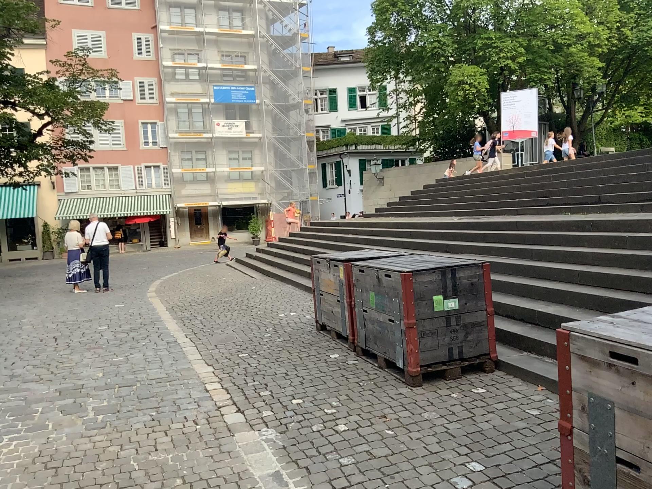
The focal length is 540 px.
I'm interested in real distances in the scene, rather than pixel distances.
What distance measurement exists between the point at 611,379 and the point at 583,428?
33cm

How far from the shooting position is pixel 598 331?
2102 millimetres

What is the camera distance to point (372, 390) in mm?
4355

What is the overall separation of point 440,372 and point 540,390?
799 millimetres

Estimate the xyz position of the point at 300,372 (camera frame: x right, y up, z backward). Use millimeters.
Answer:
(-182, -1160, -4953)

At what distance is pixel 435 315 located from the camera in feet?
14.5

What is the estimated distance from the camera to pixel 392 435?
346 cm

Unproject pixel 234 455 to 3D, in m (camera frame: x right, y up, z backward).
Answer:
(-0.53, -1.30, -3.34)

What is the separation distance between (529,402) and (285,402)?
1.79m

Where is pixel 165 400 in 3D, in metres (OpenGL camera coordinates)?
(-1.27, -1.27, -4.43)

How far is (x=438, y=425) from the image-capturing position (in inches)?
140

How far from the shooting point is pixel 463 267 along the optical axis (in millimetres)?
4496

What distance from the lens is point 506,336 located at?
497 centimetres

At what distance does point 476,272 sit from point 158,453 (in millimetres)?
2786

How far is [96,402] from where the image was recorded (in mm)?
4410

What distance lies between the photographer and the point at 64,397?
15.0 feet
